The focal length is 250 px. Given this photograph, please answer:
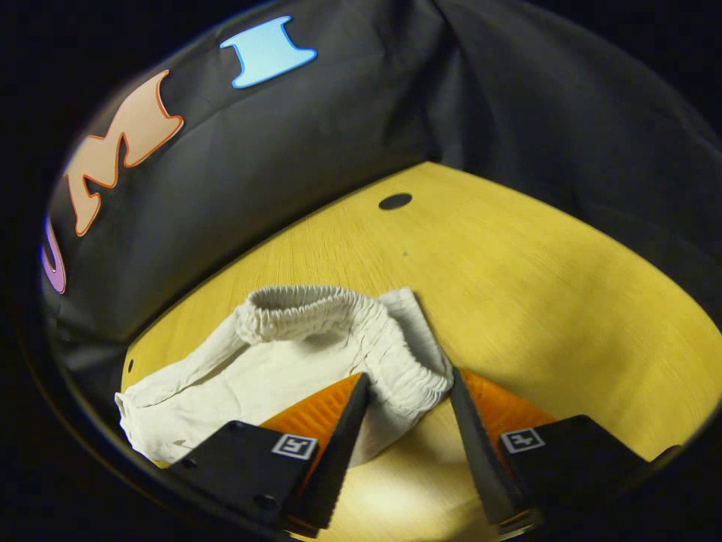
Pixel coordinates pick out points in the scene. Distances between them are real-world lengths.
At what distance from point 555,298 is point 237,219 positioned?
1.762 ft

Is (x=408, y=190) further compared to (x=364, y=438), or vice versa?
(x=408, y=190)

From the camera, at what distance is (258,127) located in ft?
1.175

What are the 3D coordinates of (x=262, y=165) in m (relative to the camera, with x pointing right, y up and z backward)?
(-0.202, 0.230, -0.408)

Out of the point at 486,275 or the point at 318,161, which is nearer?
the point at 486,275

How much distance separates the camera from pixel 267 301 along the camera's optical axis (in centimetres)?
14.5

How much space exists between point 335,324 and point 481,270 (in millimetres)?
123

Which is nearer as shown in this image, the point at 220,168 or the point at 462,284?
the point at 462,284

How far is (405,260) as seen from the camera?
22.9 centimetres

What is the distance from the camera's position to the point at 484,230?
212 mm

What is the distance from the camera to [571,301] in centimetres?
11.8

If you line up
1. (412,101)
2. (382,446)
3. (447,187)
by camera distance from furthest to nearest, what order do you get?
(412,101)
(447,187)
(382,446)

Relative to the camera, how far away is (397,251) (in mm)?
246

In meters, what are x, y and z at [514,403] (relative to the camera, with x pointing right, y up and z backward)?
(0.063, -0.065, -0.073)

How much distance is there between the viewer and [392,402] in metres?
0.111

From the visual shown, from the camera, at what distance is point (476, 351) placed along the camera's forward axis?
0.131 m

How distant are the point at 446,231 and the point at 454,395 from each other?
0.184m

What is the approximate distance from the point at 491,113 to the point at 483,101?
4.2 cm

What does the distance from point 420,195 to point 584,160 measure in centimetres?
36.2

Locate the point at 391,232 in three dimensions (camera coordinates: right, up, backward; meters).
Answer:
(0.035, 0.052, -0.280)

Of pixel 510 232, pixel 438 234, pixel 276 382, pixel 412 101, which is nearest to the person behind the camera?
pixel 276 382

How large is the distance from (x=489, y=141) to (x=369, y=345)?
1.912ft

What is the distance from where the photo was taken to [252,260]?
41.9 cm
